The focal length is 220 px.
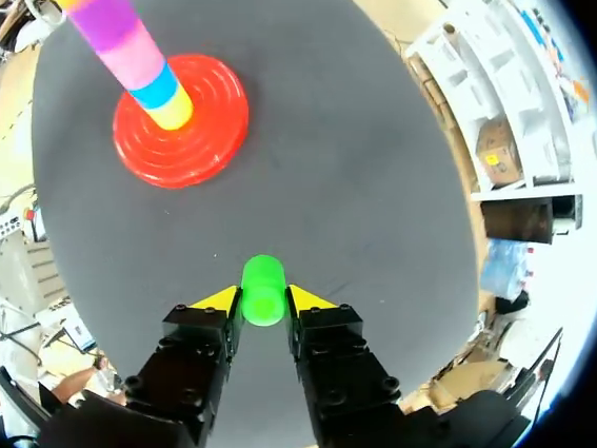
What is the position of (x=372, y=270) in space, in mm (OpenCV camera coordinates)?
(101, 64, 289)

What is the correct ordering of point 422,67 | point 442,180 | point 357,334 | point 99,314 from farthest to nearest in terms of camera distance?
point 422,67 → point 442,180 → point 99,314 → point 357,334

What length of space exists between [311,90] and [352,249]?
0.21 m

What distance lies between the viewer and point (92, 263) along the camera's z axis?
0.20m

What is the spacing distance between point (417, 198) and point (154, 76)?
348 mm

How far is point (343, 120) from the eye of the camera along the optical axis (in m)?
0.27

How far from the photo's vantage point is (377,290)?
11.60 inches

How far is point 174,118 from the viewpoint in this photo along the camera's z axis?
18.1 centimetres

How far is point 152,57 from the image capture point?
9.8cm

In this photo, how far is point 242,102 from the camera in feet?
0.71

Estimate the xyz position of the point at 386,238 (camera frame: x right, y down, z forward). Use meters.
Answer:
(0.122, 0.022, 0.291)

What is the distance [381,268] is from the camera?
0.961 feet

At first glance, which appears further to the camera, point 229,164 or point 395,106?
point 395,106

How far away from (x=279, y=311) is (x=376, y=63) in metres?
0.36

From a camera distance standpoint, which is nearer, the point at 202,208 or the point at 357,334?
the point at 357,334

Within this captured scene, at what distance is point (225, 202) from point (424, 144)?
1.008ft

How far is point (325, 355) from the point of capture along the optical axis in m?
0.07

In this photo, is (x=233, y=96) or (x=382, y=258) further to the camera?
(x=382, y=258)

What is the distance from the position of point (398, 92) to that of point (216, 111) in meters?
0.28

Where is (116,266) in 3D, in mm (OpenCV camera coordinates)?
(-232, 61, 214)

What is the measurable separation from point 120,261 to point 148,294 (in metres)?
0.06

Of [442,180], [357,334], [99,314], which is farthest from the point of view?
[442,180]

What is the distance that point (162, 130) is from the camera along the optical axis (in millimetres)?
195
